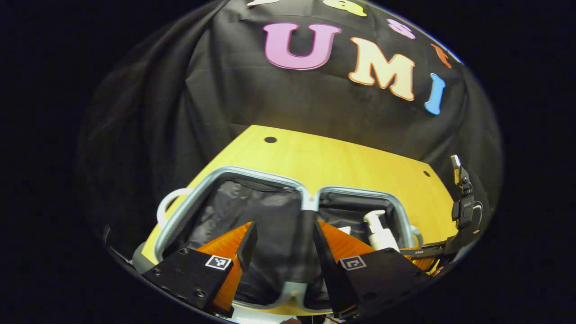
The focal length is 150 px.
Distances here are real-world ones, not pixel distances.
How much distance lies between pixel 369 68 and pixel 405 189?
56.3cm

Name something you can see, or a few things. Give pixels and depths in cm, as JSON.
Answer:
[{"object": "suitcase", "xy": [252, 173], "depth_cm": 31.6}, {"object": "table", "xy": [342, 159], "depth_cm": 51.9}]

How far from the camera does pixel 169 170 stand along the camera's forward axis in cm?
56.6

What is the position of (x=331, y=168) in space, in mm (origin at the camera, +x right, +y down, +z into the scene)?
(151, 12, 473)

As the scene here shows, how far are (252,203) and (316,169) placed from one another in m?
0.252

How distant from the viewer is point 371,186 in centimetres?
41.3

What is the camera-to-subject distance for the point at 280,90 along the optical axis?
538 millimetres

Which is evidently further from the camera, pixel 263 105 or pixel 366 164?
pixel 263 105

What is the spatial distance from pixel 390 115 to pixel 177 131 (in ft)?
3.411

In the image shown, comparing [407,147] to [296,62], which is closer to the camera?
[296,62]

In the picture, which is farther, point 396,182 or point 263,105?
point 263,105

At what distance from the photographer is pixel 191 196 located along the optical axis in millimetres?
227

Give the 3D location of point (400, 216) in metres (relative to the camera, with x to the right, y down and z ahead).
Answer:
(0.251, 0.130, 0.225)

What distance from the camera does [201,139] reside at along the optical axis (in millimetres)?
704

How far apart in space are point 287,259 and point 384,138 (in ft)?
2.341

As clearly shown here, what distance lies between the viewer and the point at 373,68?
1.226 feet

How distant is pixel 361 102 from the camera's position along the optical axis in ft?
1.654

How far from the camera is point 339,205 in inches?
12.00
